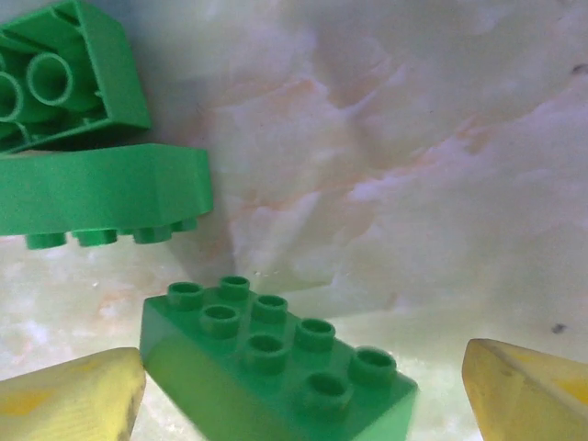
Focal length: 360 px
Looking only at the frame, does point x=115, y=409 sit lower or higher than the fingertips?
In the frame, point x=115, y=409 appears lower than the fingertips.

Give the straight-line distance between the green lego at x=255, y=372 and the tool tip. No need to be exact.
The gap from the gripper tips to the green lego at x=255, y=372 is around 2 centimeters.

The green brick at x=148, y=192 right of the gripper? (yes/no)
no

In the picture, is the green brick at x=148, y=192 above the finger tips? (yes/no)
Yes.

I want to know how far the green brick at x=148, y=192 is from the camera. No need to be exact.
Relative to the camera, the green brick at x=148, y=192 sits at a depth of 8 centimeters.

